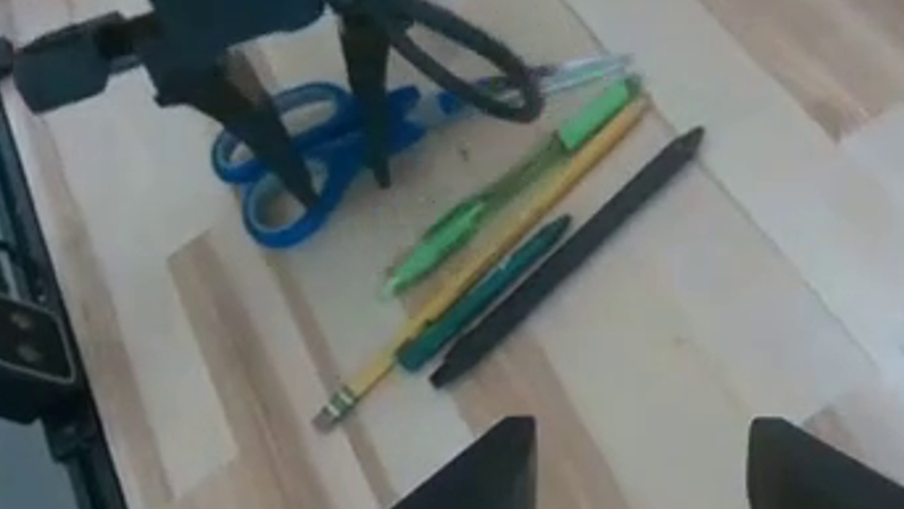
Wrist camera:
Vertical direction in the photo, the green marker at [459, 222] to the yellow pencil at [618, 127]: up.
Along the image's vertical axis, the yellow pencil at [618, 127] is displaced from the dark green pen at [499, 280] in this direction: up.
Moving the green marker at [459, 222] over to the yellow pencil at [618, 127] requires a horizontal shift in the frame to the right.
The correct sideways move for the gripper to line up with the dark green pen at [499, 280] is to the left.
